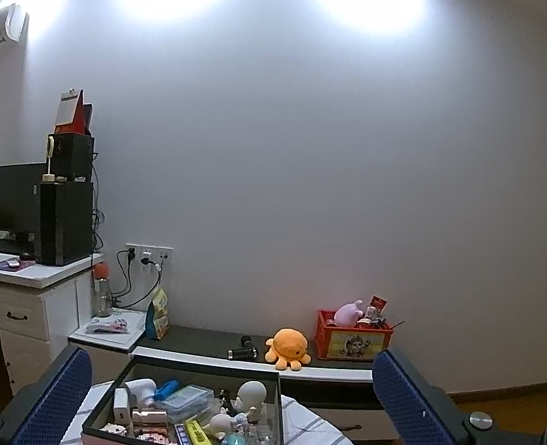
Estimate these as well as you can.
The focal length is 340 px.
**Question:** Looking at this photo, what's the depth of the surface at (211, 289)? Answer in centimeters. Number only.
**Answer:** 157.4

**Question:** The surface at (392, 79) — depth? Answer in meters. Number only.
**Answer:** 1.527

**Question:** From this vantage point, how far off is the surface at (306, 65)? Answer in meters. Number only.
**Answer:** 1.512

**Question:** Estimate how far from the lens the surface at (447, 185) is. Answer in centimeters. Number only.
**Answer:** 157.0

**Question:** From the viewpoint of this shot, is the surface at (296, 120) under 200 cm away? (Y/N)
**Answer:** Y

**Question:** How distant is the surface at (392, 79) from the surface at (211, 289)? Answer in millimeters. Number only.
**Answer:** 1393

